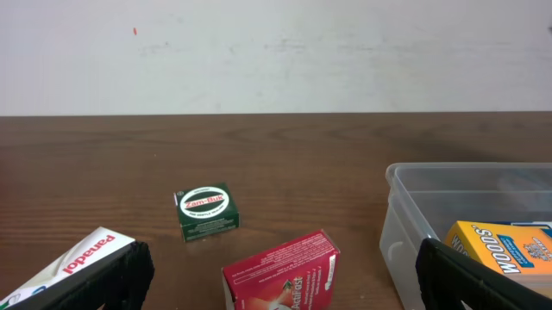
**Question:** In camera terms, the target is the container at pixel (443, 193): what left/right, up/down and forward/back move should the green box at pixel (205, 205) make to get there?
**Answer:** Right: 0.255 m, up: 0.018 m, back: 0.034 m.

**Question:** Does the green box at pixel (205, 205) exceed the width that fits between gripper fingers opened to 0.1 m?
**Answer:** No.

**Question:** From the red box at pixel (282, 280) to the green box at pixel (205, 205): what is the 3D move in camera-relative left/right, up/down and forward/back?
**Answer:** Left: 0.087 m, up: 0.030 m, forward: 0.127 m.

